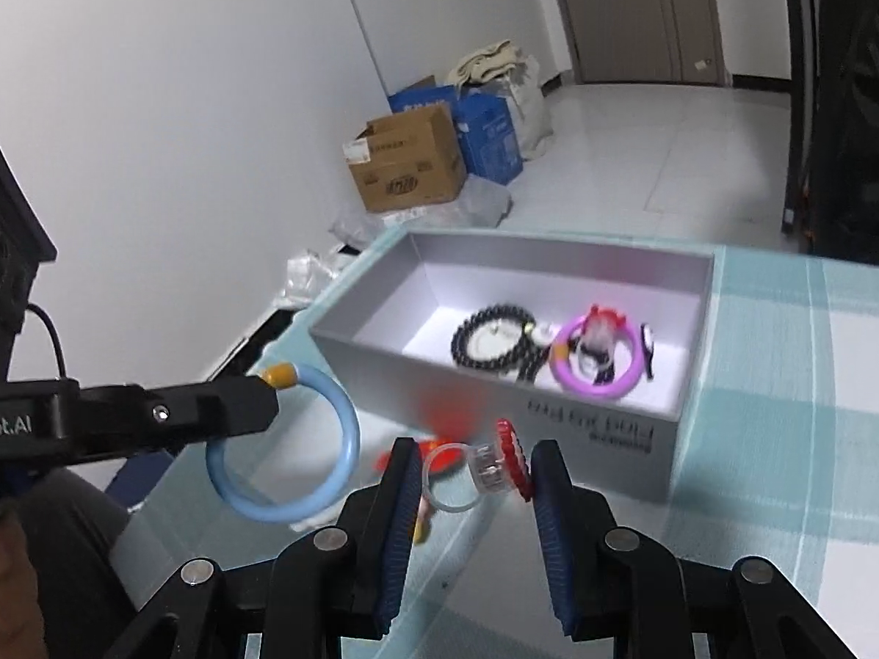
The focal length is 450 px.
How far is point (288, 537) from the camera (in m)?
0.201
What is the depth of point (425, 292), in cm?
29.7
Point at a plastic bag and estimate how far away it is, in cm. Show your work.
Position in the image: (485, 201)
Edge pixels: (332, 226), (510, 196)
Size in pixels = √((510 − 332)² + (226 − 196)²) = 181 px
Physical size ≈ 49.8 cm
Distance = focal length × physical size ÷ size in pixels = 450 × 49.8 ÷ 181 = 123.8 cm
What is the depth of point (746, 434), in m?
0.181
